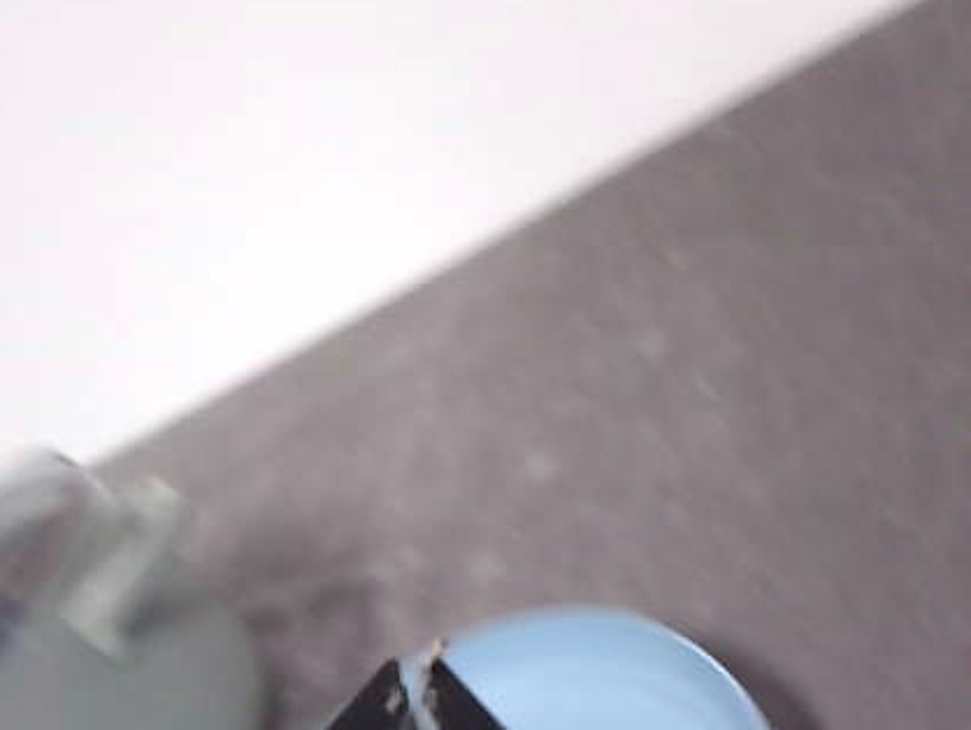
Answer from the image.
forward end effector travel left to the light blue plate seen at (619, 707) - 17.6 cm.
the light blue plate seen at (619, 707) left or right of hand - Right.
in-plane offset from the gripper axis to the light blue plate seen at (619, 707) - 6.7 cm to the right and 11.9 cm down.
